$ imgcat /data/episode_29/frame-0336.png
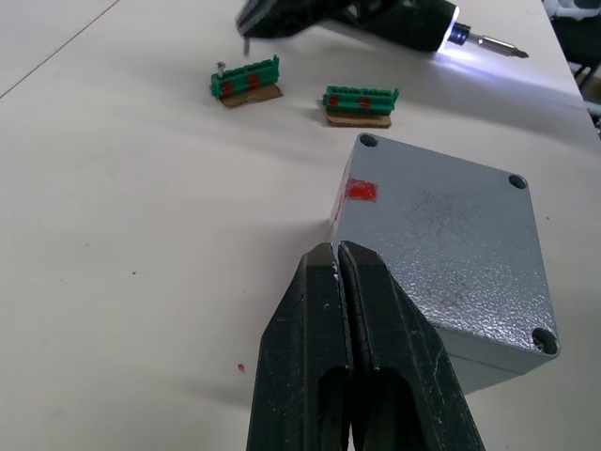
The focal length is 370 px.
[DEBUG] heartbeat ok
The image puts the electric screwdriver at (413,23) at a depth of 274 mm.
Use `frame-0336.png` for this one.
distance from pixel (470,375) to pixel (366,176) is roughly 78 mm
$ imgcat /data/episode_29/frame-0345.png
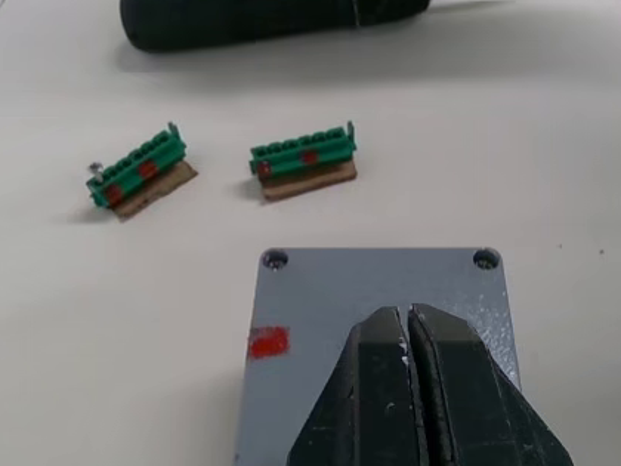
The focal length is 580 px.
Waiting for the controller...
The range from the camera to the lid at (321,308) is 152 mm.
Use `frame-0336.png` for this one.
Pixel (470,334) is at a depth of 103 mm.
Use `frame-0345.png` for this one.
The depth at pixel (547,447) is 60 mm.
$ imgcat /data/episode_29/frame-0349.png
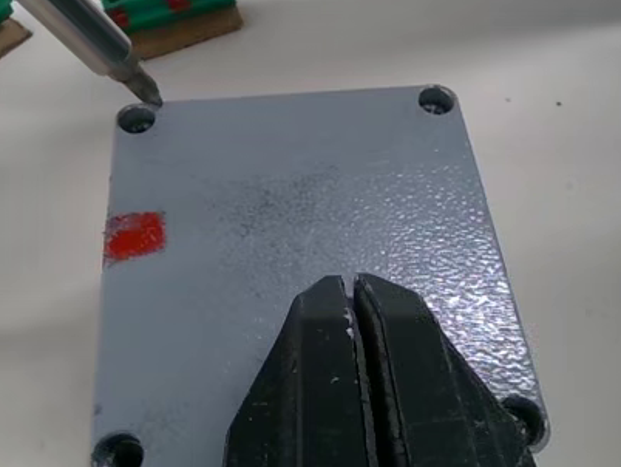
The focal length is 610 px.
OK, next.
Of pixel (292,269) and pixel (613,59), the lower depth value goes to pixel (292,269).
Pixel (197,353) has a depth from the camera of 94 mm.
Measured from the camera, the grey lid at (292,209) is 109 mm away.
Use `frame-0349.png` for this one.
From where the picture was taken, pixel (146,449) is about 86 mm away.
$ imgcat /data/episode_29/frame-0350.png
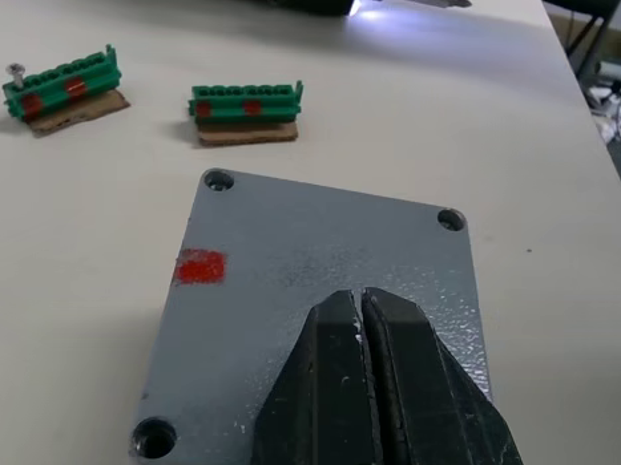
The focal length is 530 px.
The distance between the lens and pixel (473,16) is 320 mm.
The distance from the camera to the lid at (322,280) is 116 mm.
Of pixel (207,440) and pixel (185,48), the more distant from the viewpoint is pixel (185,48).
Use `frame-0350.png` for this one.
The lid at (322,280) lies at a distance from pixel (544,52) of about 263 mm.
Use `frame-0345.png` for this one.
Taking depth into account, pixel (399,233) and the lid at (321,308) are 91 mm apart.
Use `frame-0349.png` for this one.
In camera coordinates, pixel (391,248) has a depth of 105 mm.
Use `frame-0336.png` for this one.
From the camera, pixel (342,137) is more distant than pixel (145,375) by 97 mm.
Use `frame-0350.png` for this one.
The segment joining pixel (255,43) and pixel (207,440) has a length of 218 mm.
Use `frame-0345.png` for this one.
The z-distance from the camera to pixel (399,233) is 234 mm.
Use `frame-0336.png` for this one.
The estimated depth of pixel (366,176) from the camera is 134 mm.
